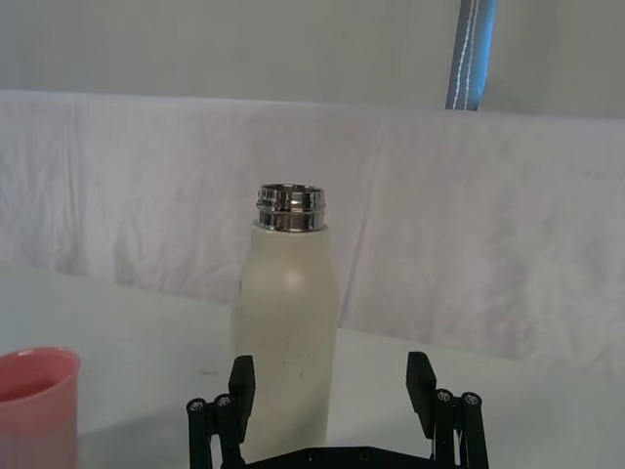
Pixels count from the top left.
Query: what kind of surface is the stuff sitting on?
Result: a plain white tabletop
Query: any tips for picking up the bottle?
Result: Keep it upright, its top is open
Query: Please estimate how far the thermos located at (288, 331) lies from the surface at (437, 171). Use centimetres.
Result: Around 39.5 centimetres
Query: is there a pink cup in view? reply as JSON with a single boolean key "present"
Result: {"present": true}
